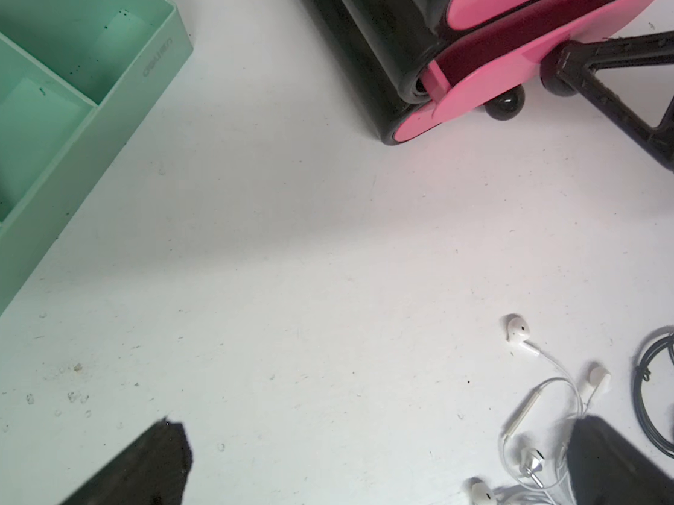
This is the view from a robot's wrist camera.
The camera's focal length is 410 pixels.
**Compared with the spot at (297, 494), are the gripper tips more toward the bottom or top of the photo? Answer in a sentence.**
The gripper tips are nearer the top of the photo than the spot at (297, 494).

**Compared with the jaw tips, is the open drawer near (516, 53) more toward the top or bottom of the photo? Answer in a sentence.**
The open drawer near (516, 53) is closer to the top edge than the jaw tips.

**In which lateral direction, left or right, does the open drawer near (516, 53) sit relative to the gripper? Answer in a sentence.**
Relative to the end effector, the open drawer near (516, 53) falls on the right.

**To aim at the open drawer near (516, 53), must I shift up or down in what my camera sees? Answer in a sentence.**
To be aimed dead at the open drawer near (516, 53), I should move in my camera view up.

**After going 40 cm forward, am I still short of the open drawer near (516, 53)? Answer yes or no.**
no

